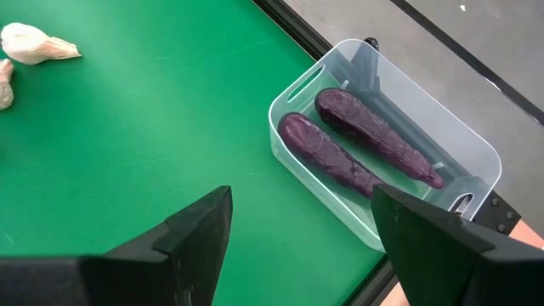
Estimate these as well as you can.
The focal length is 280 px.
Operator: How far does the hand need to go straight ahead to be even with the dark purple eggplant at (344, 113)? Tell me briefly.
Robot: Approx. 0.200 m.
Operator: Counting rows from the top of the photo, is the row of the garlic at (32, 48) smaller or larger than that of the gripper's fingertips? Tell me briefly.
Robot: The row number is smaller for the garlic at (32, 48).
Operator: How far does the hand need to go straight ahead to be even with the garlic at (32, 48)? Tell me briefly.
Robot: Approx. 0.223 m.
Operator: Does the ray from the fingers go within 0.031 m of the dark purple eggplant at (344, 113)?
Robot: Nope
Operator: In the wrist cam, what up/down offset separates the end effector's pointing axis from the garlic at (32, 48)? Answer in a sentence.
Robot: Jog 0.059 m up.
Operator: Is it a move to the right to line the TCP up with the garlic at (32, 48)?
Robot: Nope
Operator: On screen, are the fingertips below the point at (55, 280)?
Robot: Nope.
